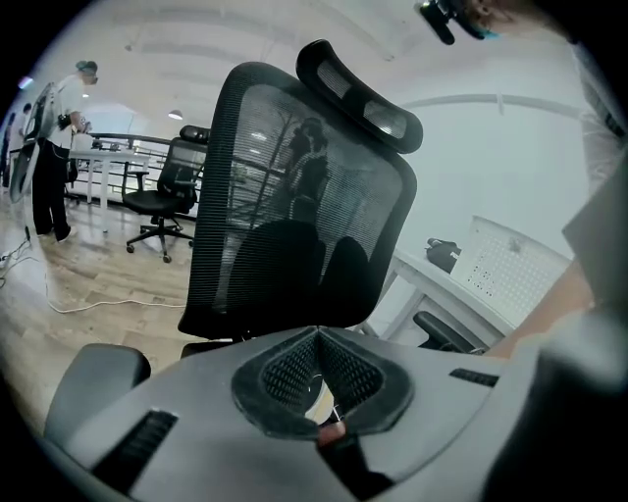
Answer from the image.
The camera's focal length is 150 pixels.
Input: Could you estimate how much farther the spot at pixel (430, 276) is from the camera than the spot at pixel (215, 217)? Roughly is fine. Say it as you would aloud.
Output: Seventeen centimetres
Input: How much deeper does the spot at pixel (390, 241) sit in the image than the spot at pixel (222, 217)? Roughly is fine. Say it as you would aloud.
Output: Twenty-one centimetres
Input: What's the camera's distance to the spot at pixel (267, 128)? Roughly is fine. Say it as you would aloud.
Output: Eighteen centimetres
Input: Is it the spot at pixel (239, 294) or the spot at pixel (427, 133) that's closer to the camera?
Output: The spot at pixel (239, 294)
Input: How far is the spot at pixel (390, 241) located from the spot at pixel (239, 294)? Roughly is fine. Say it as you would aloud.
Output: Thirty-eight centimetres
